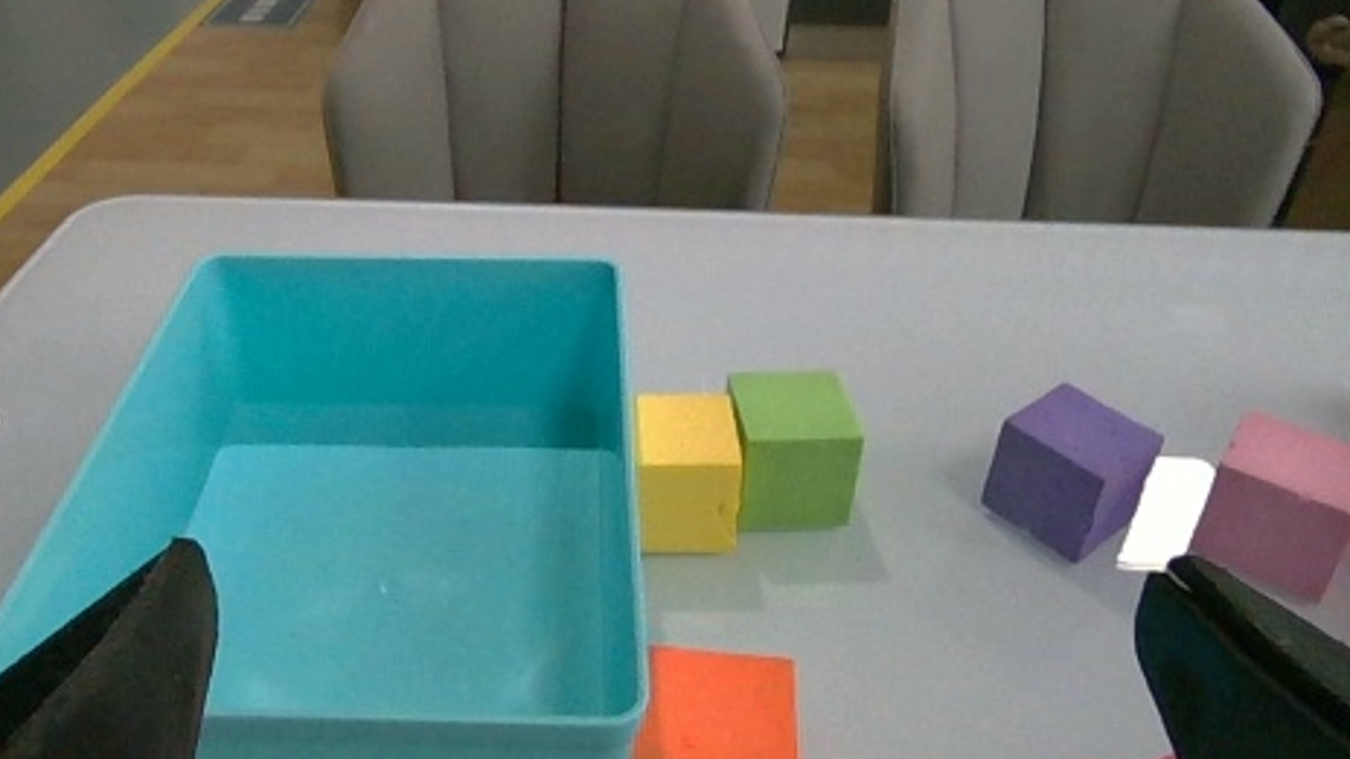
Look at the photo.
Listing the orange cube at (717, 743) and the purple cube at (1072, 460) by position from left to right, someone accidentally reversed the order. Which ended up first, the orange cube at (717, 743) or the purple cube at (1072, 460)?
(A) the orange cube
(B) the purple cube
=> B
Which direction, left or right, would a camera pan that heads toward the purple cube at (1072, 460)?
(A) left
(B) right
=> B
